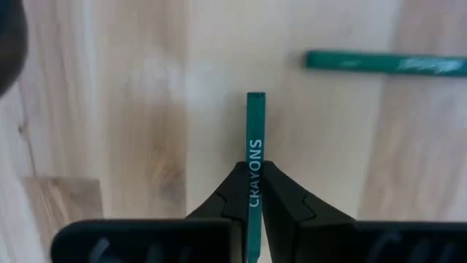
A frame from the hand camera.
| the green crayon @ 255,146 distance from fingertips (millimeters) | 17 |
